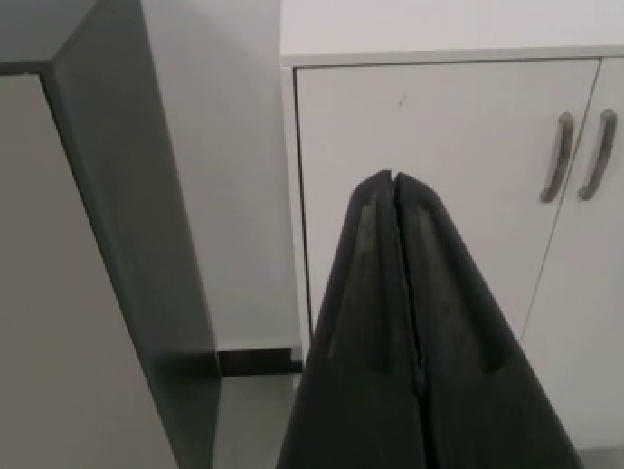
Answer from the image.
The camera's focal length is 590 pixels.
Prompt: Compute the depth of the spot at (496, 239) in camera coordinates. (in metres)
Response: That's 0.574 metres.

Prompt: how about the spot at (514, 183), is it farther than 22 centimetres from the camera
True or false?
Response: true

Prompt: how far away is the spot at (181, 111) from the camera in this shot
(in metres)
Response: Approximately 0.780 metres.

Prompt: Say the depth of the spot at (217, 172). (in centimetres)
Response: Estimated at 84.2 centimetres.

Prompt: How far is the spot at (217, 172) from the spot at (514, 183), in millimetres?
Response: About 441 millimetres, straight-line.

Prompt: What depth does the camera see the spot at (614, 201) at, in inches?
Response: 21.5 inches, roughly.

